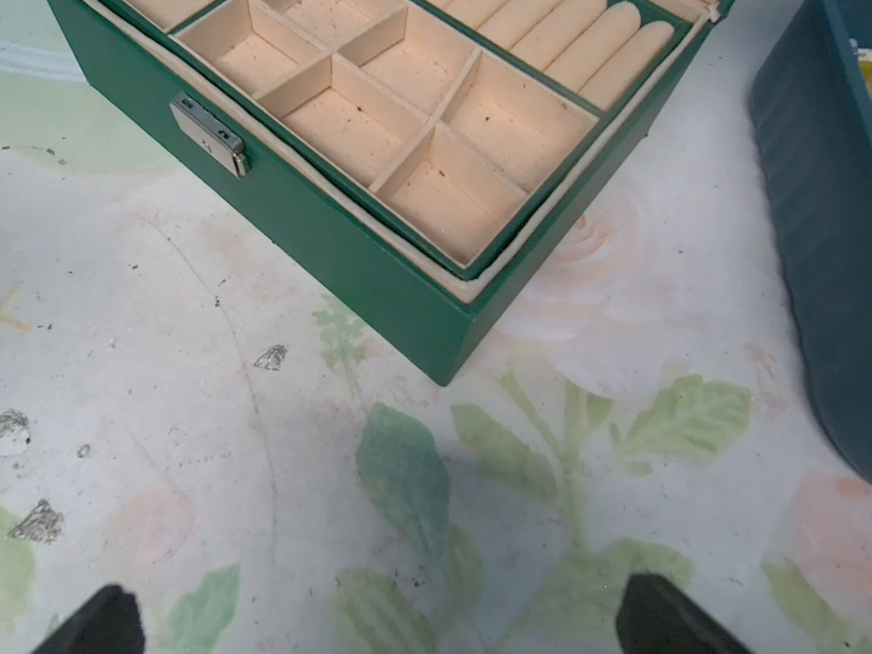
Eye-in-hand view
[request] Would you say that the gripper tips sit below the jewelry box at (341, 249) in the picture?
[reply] Yes.
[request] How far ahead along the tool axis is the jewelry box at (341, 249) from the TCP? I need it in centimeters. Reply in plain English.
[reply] The forward distance from the fingertips along the tool axis to the jewelry box at (341, 249) is 11.9 cm.
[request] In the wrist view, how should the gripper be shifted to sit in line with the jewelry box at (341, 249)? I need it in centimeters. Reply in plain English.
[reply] To aim the arm at the jewelry box at (341, 249), jog it 1.1 cm left and 1.5 cm up.
